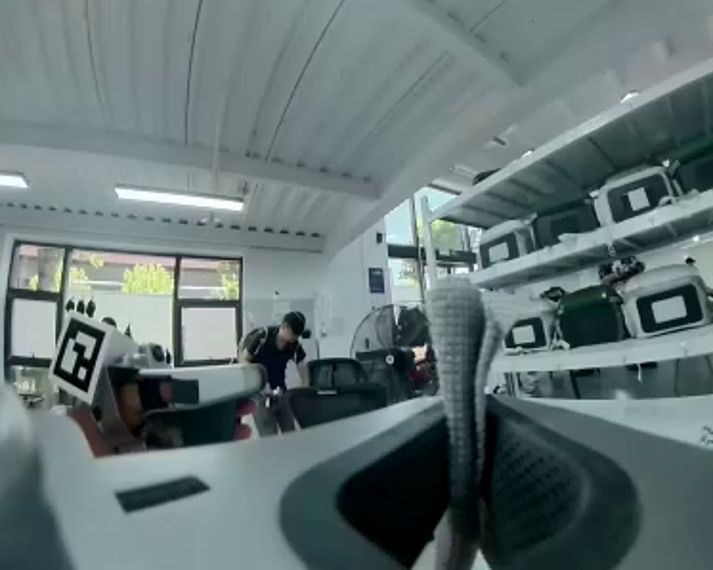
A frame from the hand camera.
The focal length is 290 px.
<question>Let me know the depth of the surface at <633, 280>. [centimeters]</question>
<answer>The depth of the surface at <633, 280> is 74.5 centimeters.</answer>
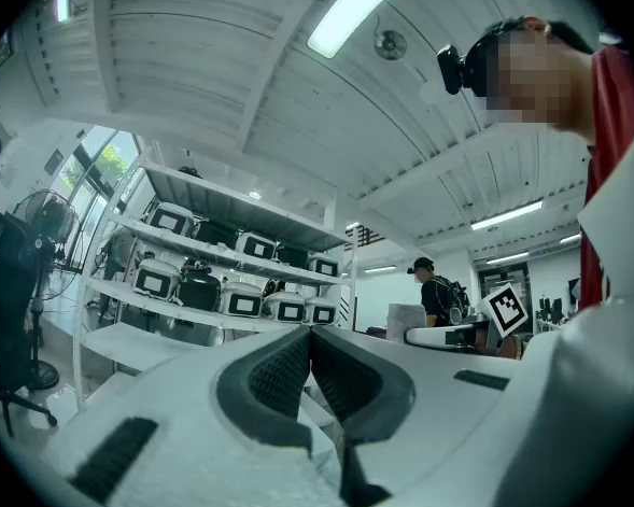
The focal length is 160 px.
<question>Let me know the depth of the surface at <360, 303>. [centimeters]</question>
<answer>The depth of the surface at <360, 303> is 553.4 centimeters.</answer>
